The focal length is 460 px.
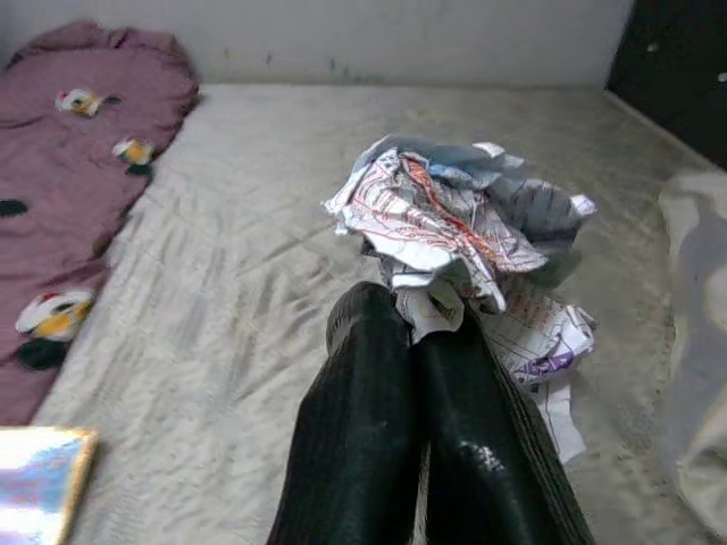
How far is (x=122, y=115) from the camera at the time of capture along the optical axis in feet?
3.407

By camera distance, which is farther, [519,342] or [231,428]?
[231,428]

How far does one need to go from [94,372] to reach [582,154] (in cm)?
103.0

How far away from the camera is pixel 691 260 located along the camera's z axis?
2.073 ft

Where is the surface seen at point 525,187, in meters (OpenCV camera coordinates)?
(0.035, -0.018, 0.100)

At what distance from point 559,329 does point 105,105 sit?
1.229m

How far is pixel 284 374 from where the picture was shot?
1.824 feet

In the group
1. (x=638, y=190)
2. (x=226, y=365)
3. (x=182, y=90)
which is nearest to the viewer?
(x=226, y=365)

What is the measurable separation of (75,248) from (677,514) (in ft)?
2.679

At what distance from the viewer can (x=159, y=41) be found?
3.966ft

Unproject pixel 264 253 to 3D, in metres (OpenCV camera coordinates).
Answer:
(-0.155, -0.024, 0.732)

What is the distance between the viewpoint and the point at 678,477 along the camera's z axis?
44.3 cm

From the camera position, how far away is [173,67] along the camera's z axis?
46.43 inches

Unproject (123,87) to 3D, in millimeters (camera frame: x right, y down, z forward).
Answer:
(-575, -436, 1110)

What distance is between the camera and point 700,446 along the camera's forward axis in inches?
16.86

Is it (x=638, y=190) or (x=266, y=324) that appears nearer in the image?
(x=266, y=324)

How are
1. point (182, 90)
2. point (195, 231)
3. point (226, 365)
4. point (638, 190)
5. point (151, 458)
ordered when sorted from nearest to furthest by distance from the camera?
point (151, 458) < point (226, 365) < point (195, 231) < point (638, 190) < point (182, 90)

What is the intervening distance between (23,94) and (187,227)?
24.58 inches

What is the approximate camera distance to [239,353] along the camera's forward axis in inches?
22.76

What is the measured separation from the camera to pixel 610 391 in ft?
1.814

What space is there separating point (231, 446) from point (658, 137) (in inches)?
47.06

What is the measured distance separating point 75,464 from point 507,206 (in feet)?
1.641
